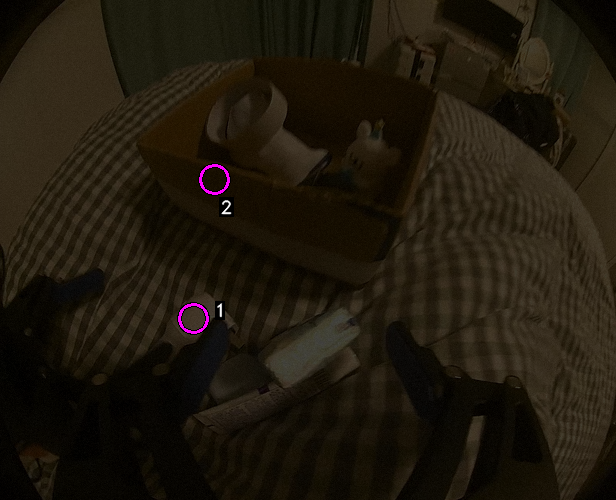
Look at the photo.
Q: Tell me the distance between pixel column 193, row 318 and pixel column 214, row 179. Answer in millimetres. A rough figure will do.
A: 97 mm.
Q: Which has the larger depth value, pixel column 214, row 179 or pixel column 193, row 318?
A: Pixel column 193, row 318.
